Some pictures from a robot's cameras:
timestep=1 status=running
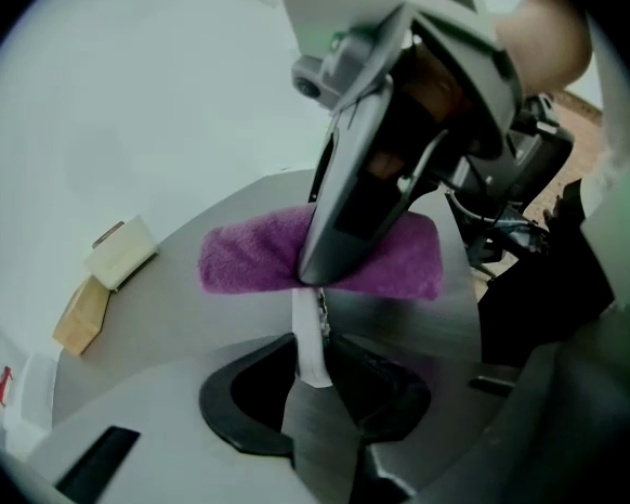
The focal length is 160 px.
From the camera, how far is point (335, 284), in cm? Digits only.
10.8
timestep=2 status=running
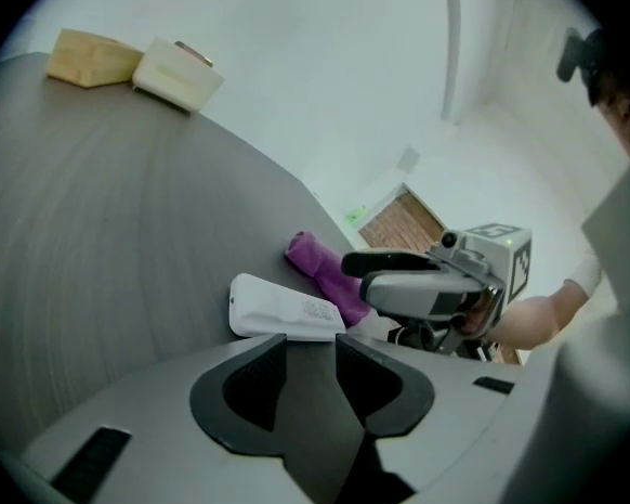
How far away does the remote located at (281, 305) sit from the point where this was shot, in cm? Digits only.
13.7
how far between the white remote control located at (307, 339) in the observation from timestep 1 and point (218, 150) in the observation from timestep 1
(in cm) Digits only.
80.5
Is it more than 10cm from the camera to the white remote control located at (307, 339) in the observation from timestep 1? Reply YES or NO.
NO
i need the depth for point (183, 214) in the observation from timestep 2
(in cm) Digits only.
12.7
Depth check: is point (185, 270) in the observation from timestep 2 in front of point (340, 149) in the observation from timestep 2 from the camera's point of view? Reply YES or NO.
YES
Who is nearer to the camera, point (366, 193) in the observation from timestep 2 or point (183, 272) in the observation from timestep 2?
point (183, 272) in the observation from timestep 2
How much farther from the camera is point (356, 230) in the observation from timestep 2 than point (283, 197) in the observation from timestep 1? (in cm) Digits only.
107.5
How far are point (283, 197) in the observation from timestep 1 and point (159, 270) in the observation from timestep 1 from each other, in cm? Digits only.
37.1
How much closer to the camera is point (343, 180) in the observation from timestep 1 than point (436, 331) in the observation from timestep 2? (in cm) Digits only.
6.5
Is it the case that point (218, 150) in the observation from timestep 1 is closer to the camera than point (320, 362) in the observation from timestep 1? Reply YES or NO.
NO
